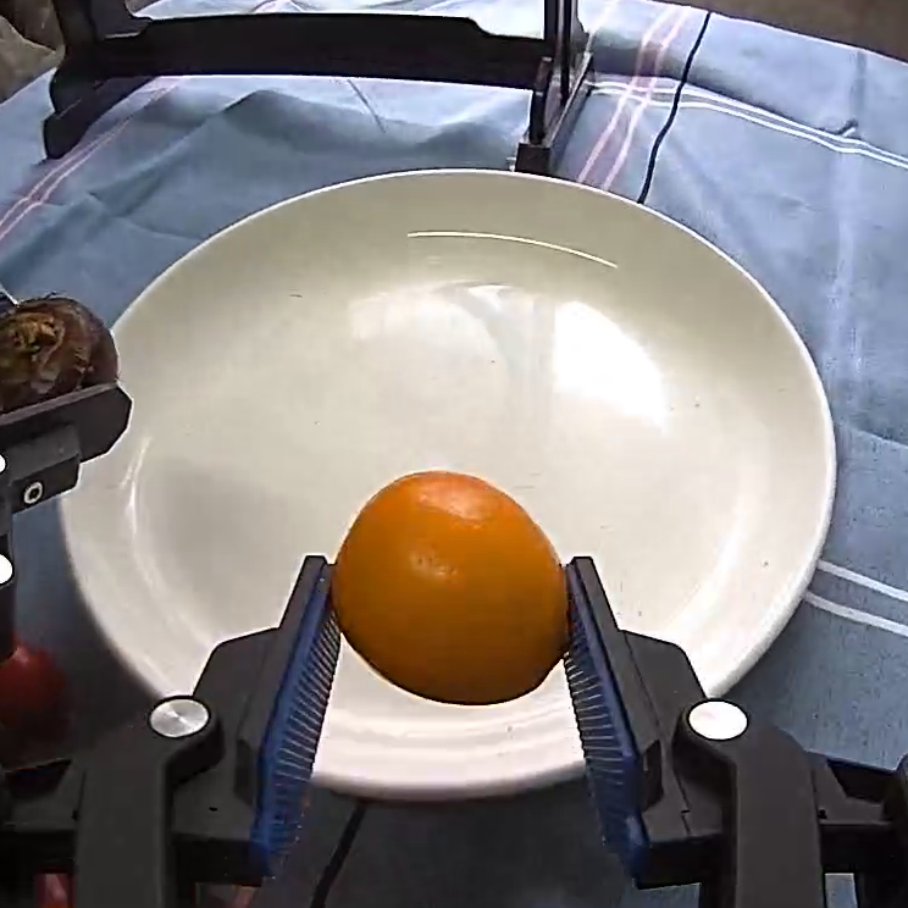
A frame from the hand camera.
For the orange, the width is 3.8 cm.
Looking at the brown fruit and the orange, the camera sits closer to the orange.
